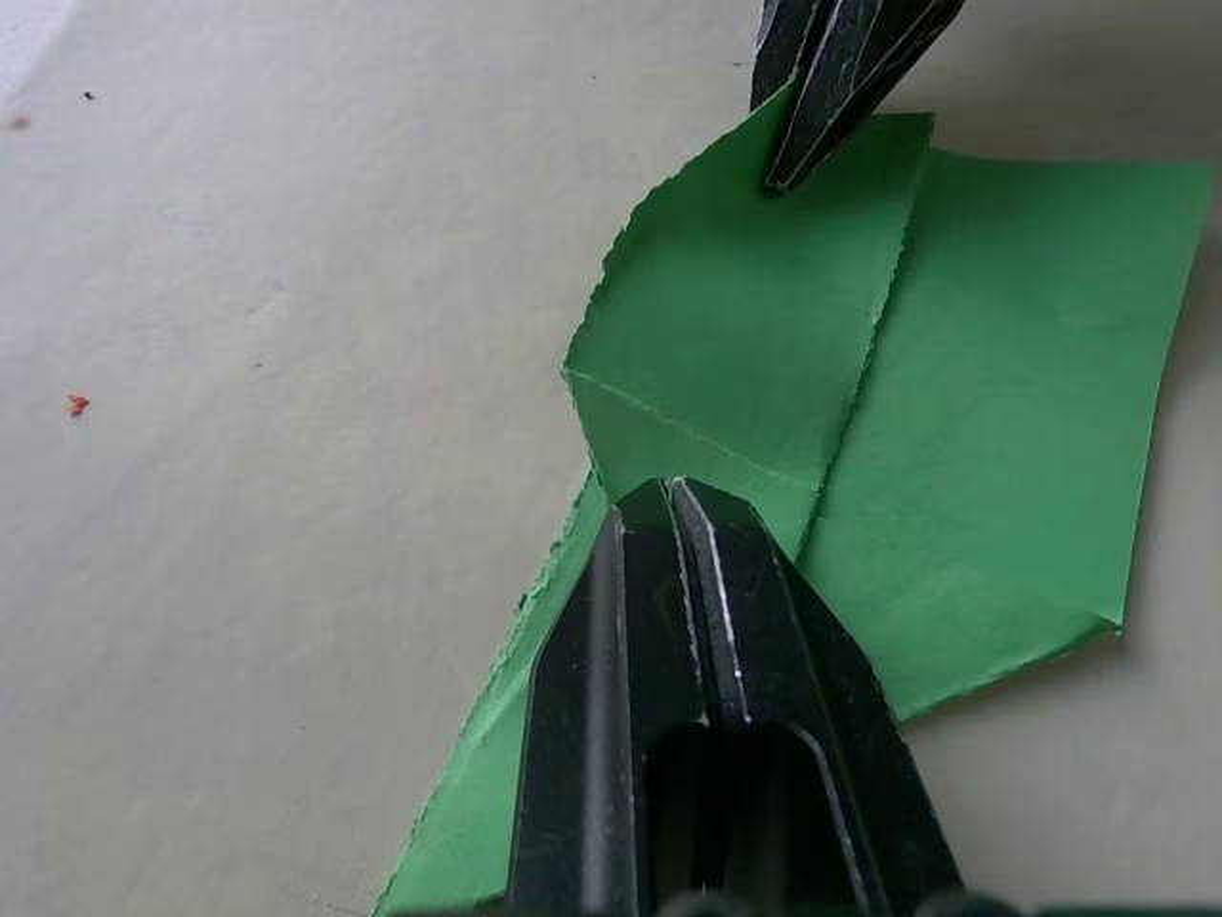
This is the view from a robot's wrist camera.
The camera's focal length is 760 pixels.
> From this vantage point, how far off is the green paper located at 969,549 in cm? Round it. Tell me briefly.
The green paper located at 969,549 lies at roughly 10cm from the camera.
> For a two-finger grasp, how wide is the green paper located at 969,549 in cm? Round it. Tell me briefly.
The green paper located at 969,549 has a width of 4cm.
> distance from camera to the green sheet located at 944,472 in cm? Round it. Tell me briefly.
The distance between the lens and the green sheet located at 944,472 is 11cm.
